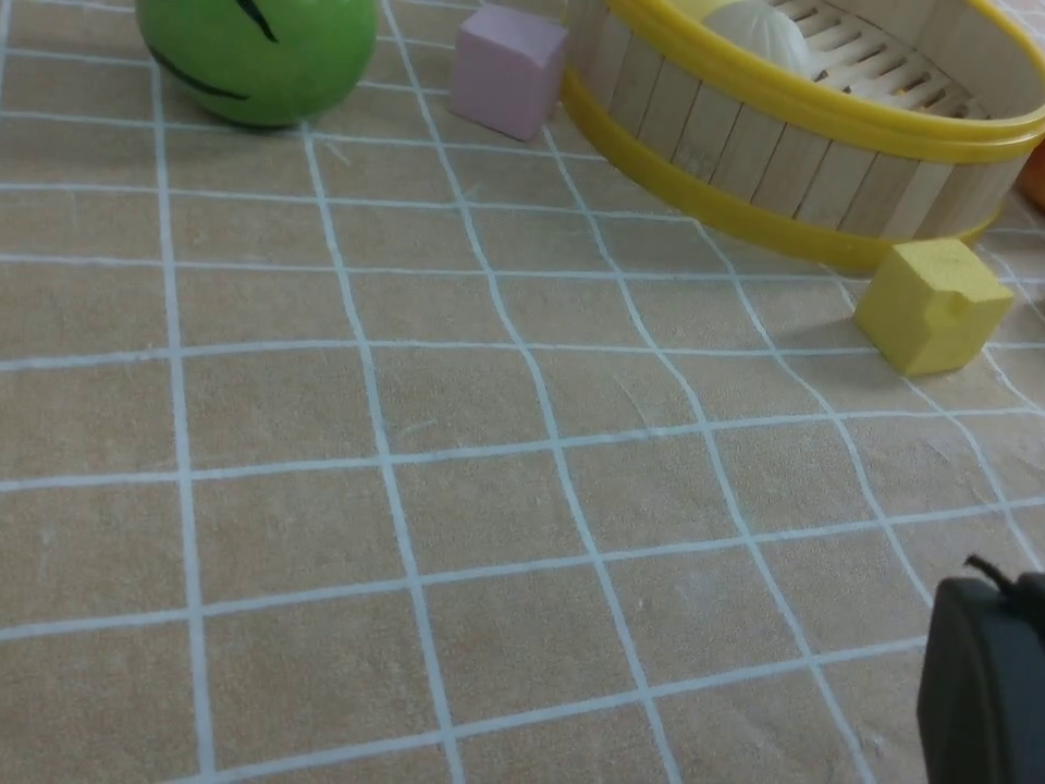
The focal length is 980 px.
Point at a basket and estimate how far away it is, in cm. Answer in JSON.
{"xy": [856, 161], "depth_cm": 35.7}
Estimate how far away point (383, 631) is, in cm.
22.5
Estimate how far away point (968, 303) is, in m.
0.34
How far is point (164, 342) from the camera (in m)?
0.26
